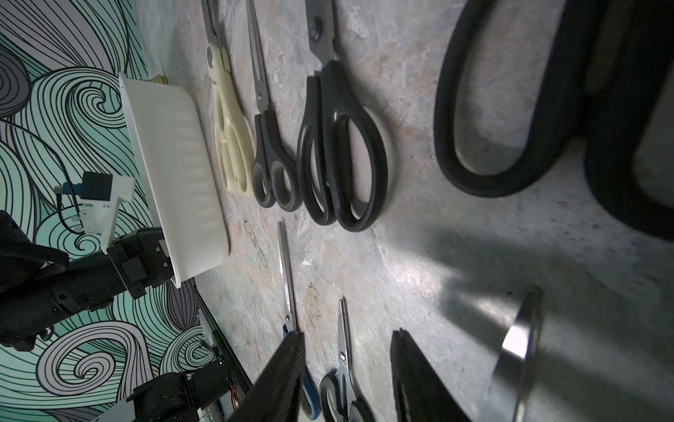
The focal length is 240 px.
side offset the blue-handled scissors near (310, 400) ... left by 3 centimetres
range to the small black scissors near (333, 107) from gripper tips ... 9 centimetres
fingertips to the blue-handled scissors near (310, 400) along approach axis ... 5 centimetres
gripper-frame vertical shift to the blue-handled scissors near (310, 400) ... down by 15 centimetres
